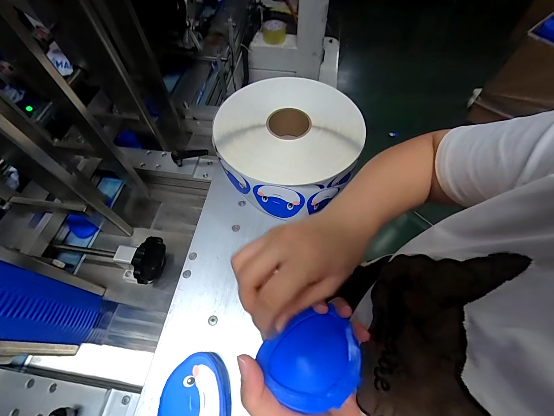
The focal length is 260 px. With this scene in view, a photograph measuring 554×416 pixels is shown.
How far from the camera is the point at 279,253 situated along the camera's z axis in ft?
0.650

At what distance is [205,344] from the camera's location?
0.370m

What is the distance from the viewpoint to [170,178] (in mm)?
536

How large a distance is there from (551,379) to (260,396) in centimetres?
16.9

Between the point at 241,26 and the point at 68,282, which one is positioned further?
the point at 241,26

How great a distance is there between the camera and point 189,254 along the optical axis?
16.93 inches

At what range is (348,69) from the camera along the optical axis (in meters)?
2.300

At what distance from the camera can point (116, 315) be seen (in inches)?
16.69

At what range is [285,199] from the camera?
1.407 ft

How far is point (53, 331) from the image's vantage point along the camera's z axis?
359 millimetres

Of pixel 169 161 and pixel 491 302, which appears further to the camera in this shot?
pixel 169 161

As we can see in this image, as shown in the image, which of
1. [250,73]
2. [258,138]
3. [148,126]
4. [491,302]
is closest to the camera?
[491,302]

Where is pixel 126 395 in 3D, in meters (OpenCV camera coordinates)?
(-0.197, 0.246, 0.343)

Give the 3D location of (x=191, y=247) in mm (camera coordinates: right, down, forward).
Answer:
(-142, 66, 436)

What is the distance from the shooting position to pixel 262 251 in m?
0.206

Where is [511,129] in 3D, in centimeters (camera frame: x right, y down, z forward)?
(22.1, -7.4, 24.6)

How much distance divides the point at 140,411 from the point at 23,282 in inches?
8.29

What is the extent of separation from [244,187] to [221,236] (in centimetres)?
9.3

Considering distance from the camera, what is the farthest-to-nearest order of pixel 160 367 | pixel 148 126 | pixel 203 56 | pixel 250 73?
pixel 250 73 > pixel 203 56 > pixel 148 126 > pixel 160 367

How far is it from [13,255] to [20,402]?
0.199 m

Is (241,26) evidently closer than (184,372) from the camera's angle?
No

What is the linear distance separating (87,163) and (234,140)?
0.278 meters

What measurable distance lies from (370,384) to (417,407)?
1.72 inches
